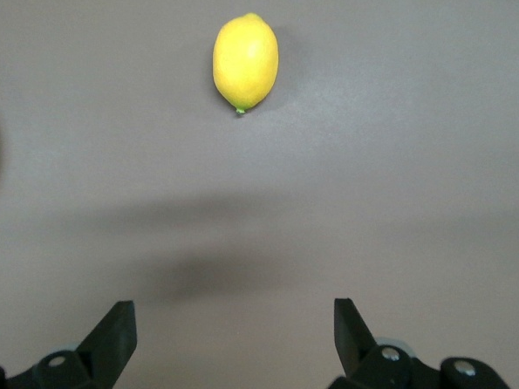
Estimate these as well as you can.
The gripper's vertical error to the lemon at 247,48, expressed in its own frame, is 16.2 centimeters up.
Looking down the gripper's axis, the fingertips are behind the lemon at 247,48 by 16.1 centimeters.
